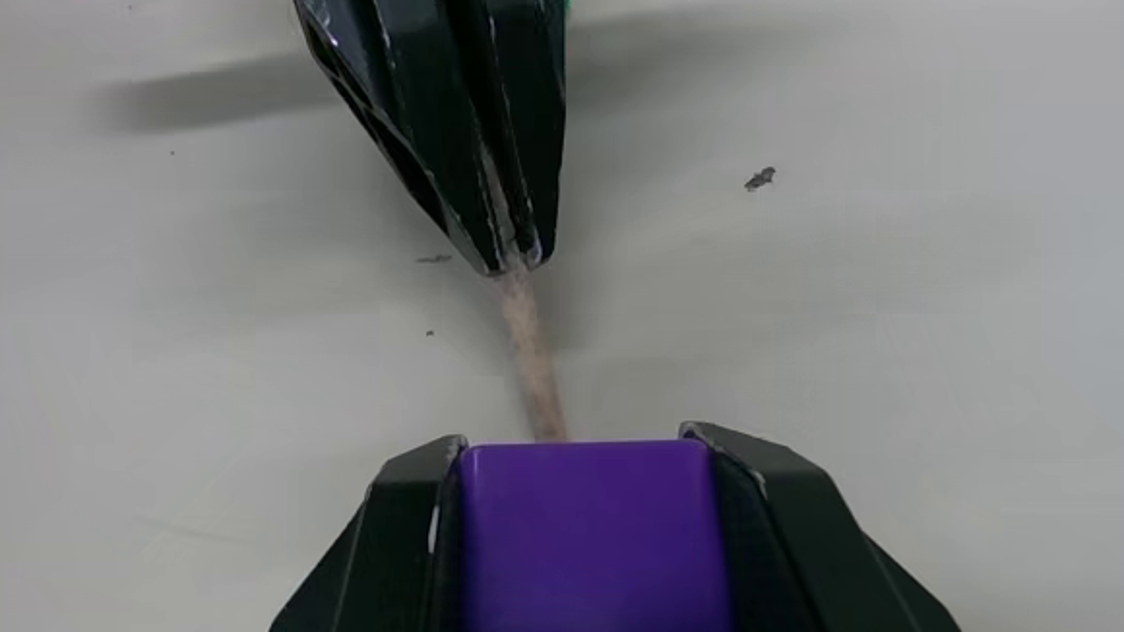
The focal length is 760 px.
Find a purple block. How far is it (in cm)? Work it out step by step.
Pixel: (595, 609)
Edge pixels: (464, 594), (728, 587)
Size in the image = sqrt((728 - 464)^2 + (594 - 587)^2) = 264 px
Actual size ≈ 2.6 cm
Depth = focal length * actual size / size in the image = 760 * 2.6 / 264 = 7.5 cm
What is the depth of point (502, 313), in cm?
11.9
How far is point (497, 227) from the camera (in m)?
0.102
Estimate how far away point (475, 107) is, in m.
0.099
